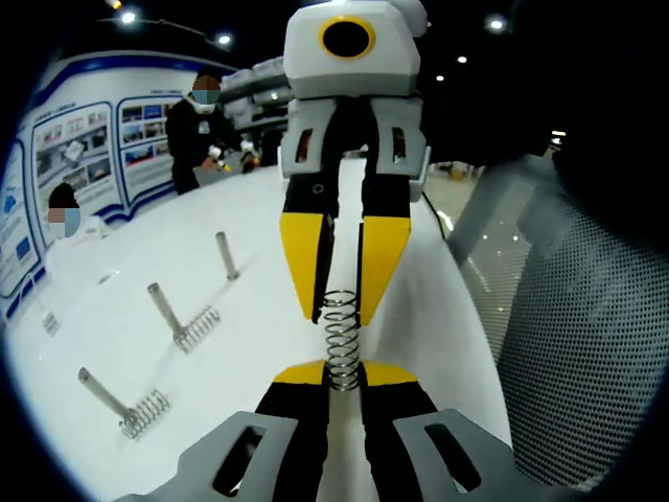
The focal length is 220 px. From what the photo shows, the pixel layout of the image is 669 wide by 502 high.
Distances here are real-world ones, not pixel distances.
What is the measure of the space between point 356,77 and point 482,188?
24.0cm

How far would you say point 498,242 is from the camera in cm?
21.2

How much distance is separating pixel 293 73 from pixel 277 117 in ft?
7.813

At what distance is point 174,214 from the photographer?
582mm

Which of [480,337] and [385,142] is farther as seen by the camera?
[480,337]

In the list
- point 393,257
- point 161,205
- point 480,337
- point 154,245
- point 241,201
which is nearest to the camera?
point 393,257

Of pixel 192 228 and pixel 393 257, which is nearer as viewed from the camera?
pixel 393 257

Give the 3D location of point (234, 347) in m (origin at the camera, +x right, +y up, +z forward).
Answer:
(-0.085, -0.074, 0.155)

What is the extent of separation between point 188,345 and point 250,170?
1.390m

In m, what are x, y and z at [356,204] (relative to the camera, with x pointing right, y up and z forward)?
(0.037, 0.113, 0.468)

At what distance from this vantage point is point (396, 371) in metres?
0.085

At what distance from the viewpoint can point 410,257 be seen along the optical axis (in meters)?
0.265

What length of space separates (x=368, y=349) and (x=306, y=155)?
0.136m

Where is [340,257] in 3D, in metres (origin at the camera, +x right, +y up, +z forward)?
(0.001, -0.001, 0.274)

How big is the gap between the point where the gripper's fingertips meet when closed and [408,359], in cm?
5.5

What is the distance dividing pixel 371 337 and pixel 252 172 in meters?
1.386

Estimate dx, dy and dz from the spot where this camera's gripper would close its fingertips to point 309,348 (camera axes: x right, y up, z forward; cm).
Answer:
(-2.6, -1.1, 4.0)

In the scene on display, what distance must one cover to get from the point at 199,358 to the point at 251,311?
0.069m

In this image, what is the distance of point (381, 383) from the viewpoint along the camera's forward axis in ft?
0.255

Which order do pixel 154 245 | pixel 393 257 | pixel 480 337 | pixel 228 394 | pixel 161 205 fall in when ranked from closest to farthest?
pixel 393 257
pixel 228 394
pixel 480 337
pixel 154 245
pixel 161 205

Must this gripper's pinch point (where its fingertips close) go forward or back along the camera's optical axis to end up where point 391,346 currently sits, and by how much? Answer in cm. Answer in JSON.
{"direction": "forward", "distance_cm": 3.8}

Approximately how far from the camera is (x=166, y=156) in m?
1.636

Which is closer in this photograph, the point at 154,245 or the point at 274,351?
the point at 274,351

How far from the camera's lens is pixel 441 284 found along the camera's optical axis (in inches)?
8.36

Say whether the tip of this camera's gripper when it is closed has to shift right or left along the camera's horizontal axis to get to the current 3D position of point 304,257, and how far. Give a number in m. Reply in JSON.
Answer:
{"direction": "left", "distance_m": 0.018}

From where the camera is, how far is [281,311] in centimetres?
19.3

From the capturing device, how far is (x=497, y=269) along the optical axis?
201 mm
